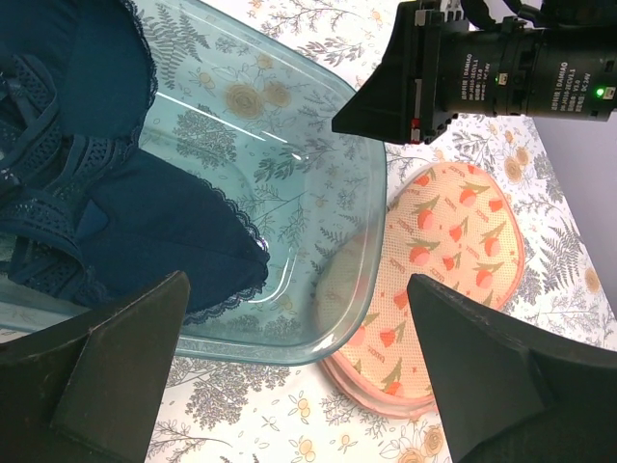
How far is the floral table cover at (x=226, y=412) from my fingertips (metres)? Number only.
=> 0.216
Forward distance along the tool axis, fingertips to the small dark navy fabric bra at (x=103, y=217) (metres)? Number only.
=> 0.101
left or right for the small dark navy fabric bra at (x=103, y=217)
=> left
